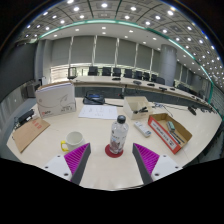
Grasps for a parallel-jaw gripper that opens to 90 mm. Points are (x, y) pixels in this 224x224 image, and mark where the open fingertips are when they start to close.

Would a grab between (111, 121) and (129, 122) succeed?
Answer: Yes

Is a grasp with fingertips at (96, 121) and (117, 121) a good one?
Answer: No

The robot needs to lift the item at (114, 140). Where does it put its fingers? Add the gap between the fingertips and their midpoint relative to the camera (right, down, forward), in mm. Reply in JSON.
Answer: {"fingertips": [[110, 122], [130, 126]], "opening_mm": 70, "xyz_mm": [28, 45, 304]}

